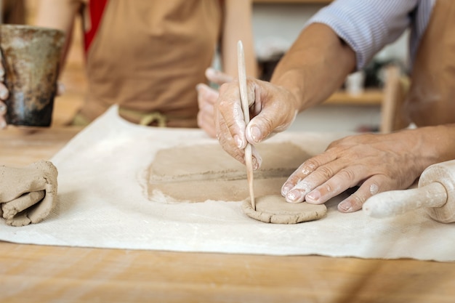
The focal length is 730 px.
Next: overall length of the wooden modeling tool located at 246,114.
Answer: Roughly 19.3 cm at its longest.
Need to know how long the clay disc is before moving on.
Answer: Somewhere around 9.4 cm.
what is distance between the clay disc located at 282,210 and the wooden modeling tool located at 246,114
Answer: 12.1 cm or so.
